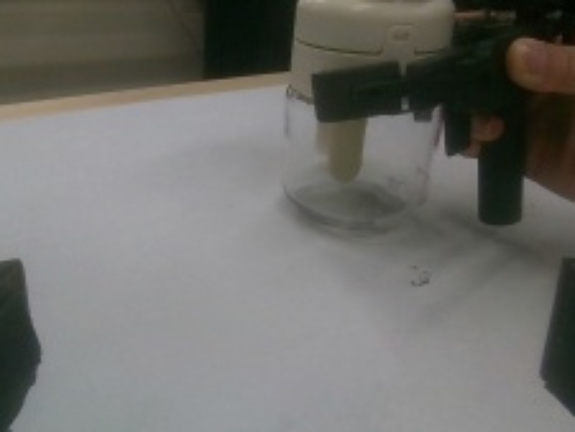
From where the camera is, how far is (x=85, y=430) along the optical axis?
0.563ft

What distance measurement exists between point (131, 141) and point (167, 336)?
212 millimetres

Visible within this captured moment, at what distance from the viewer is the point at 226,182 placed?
355mm

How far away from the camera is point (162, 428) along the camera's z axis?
0.585 ft

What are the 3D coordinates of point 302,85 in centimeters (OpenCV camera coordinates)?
(0.7, -6.8, 29.6)

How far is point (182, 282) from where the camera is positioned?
25.3 centimetres

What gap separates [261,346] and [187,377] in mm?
35

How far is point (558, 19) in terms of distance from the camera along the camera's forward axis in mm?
273

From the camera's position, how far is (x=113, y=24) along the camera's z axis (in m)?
1.611

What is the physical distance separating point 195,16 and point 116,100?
1373mm

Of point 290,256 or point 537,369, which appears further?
point 290,256

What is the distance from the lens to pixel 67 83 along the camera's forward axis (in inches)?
62.49

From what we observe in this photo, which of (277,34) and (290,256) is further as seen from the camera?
(277,34)

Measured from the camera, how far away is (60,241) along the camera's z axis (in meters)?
0.267

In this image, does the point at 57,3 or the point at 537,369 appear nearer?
the point at 537,369

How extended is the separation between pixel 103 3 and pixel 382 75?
4.976 feet

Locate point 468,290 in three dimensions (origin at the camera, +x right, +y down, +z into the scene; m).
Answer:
(0.090, 0.038, 0.287)
